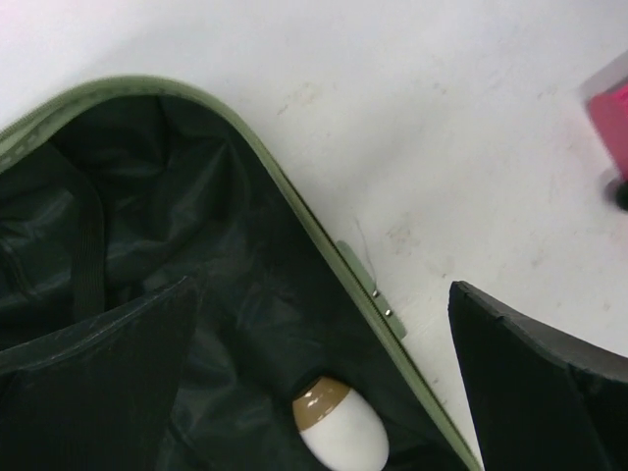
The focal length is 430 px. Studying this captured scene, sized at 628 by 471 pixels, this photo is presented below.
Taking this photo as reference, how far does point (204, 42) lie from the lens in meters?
0.352

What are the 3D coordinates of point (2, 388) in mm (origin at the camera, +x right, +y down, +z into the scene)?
(-47, 23, 66)

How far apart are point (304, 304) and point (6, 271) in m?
0.221

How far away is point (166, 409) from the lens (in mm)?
123

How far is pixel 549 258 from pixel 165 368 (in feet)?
1.171

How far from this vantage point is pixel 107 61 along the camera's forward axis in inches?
13.82

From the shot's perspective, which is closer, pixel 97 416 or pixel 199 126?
pixel 97 416

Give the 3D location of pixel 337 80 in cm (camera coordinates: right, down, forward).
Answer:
(2.0, -12.9, 35.6)

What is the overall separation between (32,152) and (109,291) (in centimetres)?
11.8

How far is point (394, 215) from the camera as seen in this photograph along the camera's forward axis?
1.201 ft

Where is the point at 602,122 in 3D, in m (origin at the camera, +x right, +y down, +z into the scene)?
(0.250, -0.098, 0.351)

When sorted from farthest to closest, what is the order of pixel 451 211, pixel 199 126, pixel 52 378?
1. pixel 451 211
2. pixel 199 126
3. pixel 52 378

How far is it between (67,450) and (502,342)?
0.094m

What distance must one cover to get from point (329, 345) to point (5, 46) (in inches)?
14.02

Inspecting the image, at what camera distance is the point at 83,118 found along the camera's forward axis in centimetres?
27.0

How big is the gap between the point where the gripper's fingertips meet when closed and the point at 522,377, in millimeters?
75

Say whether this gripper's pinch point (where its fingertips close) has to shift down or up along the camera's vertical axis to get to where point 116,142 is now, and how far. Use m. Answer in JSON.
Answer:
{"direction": "up", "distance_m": 0.082}

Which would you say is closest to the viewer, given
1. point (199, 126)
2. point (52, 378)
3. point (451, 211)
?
point (52, 378)

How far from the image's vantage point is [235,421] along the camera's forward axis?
0.347m

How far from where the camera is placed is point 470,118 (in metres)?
0.360

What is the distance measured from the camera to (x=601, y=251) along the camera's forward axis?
372 millimetres

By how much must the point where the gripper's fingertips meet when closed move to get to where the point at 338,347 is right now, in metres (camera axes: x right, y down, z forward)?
(0.018, 0.077, 0.212)

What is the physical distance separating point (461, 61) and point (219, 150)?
8.52 inches

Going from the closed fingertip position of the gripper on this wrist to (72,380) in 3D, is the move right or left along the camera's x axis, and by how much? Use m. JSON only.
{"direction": "left", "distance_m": 0.049}

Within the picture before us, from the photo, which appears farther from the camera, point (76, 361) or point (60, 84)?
point (60, 84)

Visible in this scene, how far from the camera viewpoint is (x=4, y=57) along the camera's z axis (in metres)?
0.351
